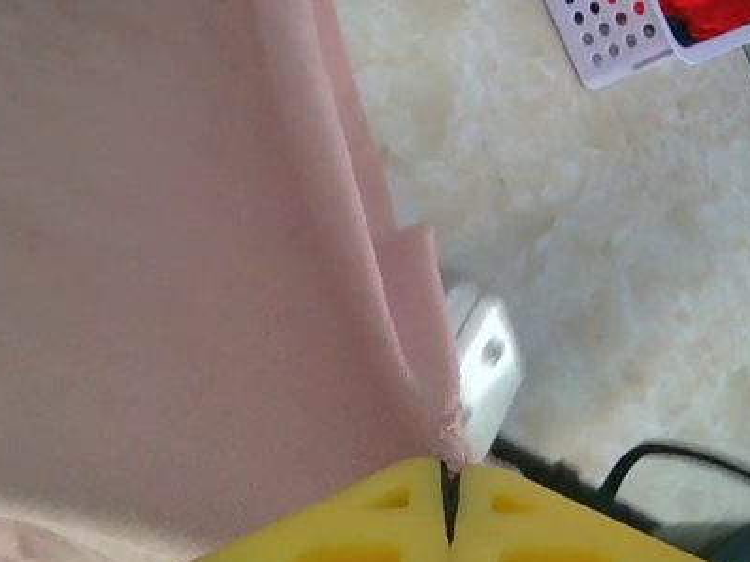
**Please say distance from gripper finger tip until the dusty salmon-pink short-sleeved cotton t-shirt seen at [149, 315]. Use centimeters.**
23.7 centimetres.

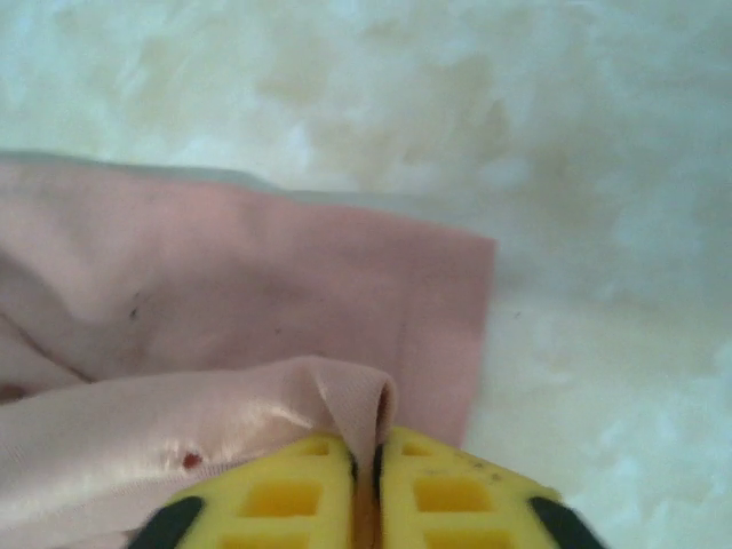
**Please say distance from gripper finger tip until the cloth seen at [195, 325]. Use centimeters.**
10.7 centimetres.

